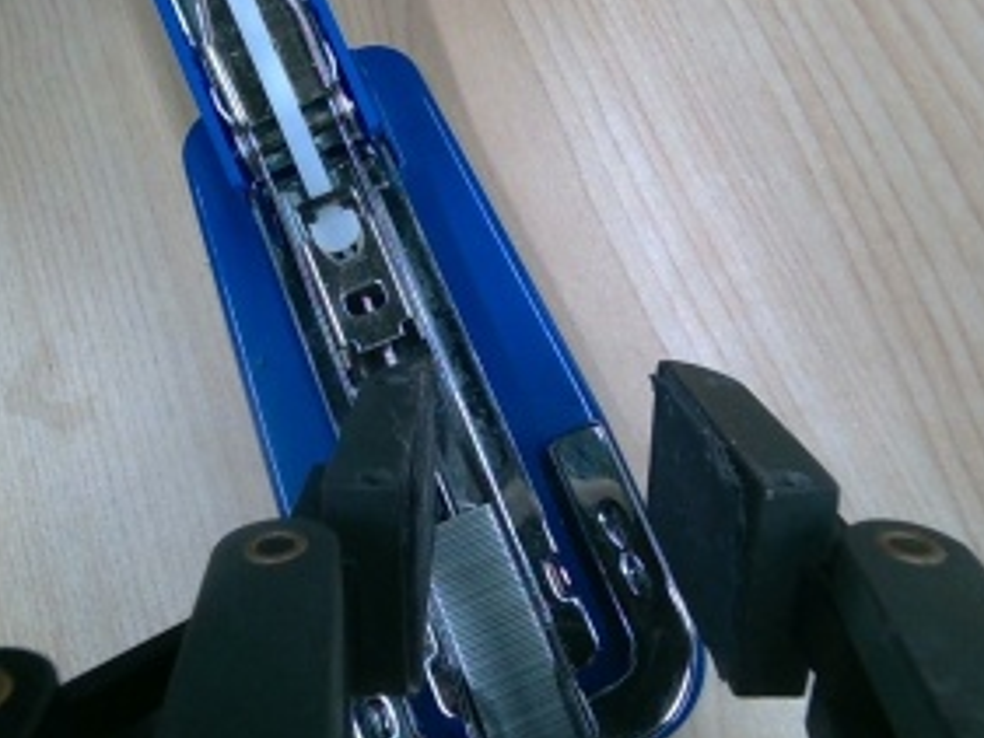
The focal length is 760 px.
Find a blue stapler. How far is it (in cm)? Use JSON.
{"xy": [369, 274], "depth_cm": 11.2}
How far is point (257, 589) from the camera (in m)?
0.064
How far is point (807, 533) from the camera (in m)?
0.071
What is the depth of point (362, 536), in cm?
7.2
